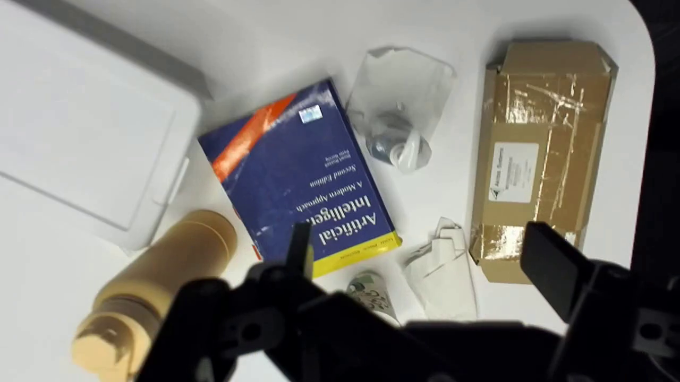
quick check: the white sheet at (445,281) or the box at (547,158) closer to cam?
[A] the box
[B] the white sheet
A
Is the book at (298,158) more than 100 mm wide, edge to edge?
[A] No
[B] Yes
B
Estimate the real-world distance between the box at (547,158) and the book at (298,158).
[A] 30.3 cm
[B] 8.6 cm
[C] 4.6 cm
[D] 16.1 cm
A
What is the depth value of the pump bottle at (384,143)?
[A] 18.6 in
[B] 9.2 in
A
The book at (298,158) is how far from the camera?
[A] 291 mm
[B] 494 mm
B
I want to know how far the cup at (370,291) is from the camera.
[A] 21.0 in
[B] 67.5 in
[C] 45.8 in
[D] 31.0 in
A
